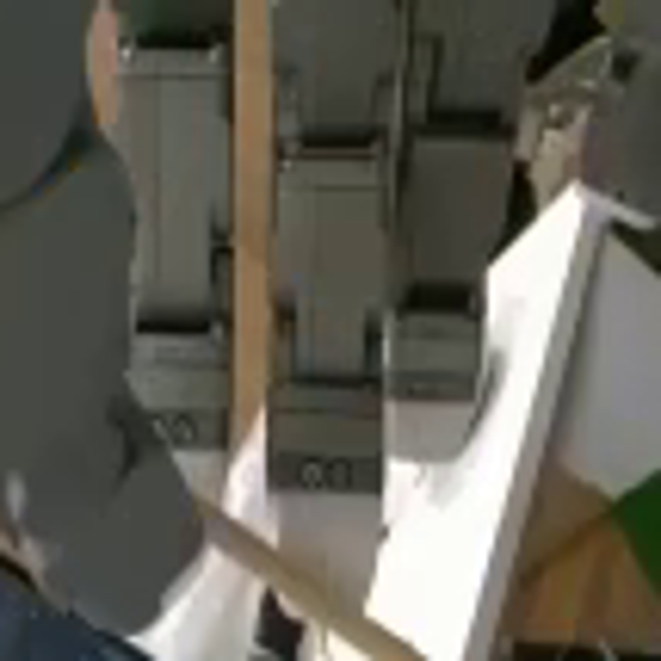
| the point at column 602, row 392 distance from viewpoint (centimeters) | 67 |
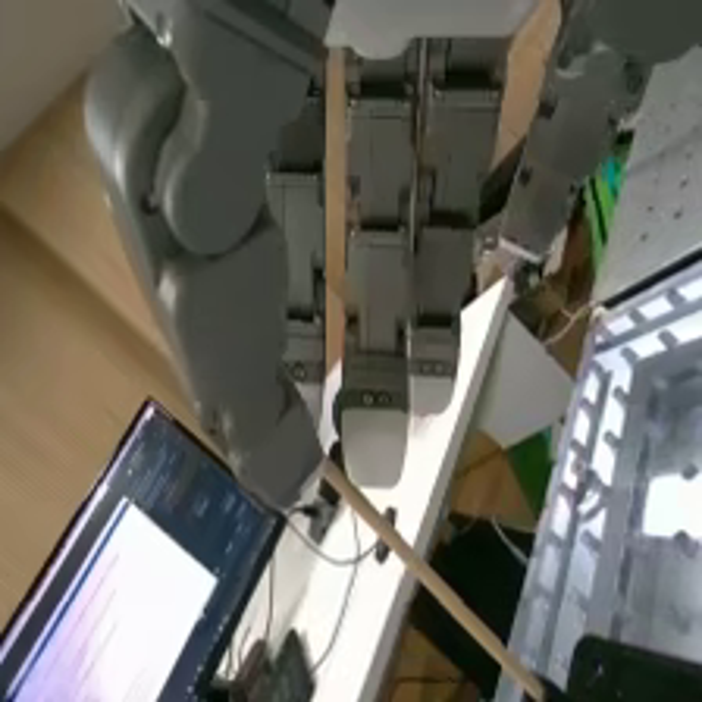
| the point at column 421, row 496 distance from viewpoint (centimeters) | 58 |
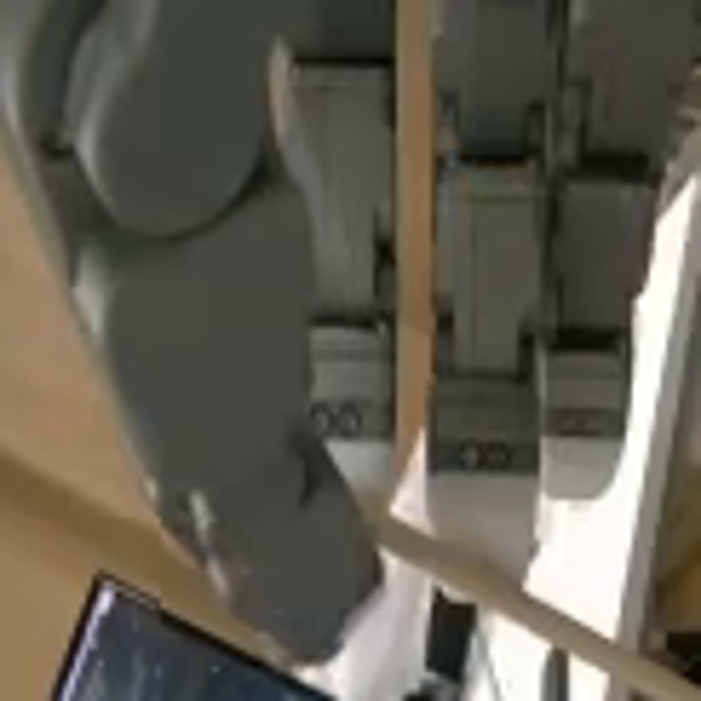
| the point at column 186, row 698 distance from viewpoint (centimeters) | 83 |
